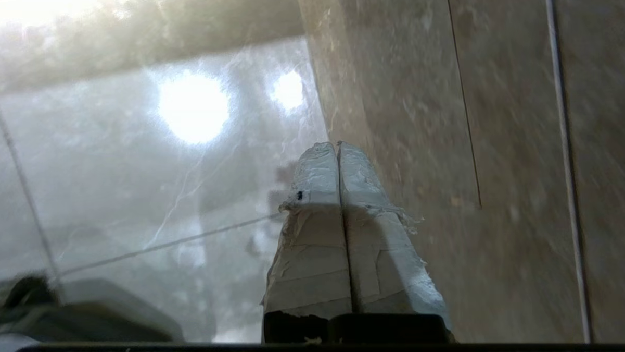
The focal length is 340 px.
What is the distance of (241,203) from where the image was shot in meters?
0.687

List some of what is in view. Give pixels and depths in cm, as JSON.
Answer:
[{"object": "darker stone wall", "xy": [467, 142], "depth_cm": 30.1}, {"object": "pale floor tiles", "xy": [154, 168], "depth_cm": 64.5}]

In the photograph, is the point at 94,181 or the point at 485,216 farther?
the point at 94,181

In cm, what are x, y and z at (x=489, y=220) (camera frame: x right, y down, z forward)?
(15.6, 4.0, 30.3)

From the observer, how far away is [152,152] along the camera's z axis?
641 mm

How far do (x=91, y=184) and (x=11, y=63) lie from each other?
0.803 ft

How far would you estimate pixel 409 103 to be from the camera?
37.4 cm

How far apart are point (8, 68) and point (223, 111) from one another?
371 mm

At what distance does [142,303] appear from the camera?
66.4 cm

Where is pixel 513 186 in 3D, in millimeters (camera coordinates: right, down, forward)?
(155, 8, 265)

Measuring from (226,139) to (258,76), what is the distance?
0.141 m

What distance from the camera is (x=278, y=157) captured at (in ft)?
2.278

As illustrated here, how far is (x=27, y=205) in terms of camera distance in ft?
1.976

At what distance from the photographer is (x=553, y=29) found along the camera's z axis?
201mm

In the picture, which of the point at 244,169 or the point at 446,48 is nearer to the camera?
the point at 446,48

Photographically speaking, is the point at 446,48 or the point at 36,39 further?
the point at 36,39

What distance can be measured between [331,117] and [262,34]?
213mm

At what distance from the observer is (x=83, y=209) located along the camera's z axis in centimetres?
62.3
